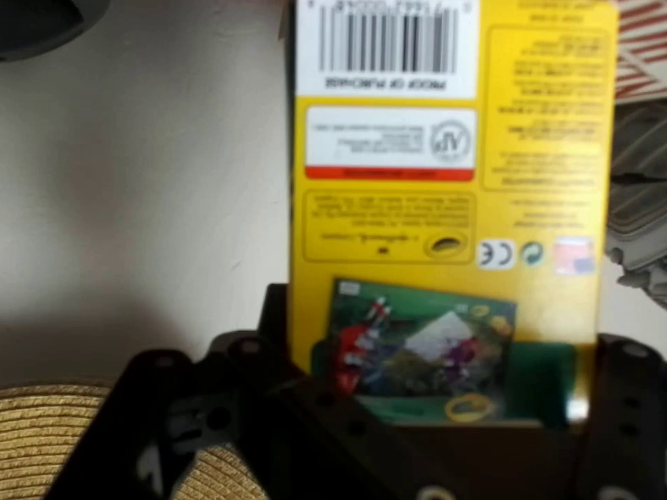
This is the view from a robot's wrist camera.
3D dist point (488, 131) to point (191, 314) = 8.4 inches
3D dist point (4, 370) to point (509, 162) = 10.1 inches
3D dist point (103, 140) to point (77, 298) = 3.3 inches
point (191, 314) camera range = 11.2 inches
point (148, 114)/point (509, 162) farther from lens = point (148, 114)
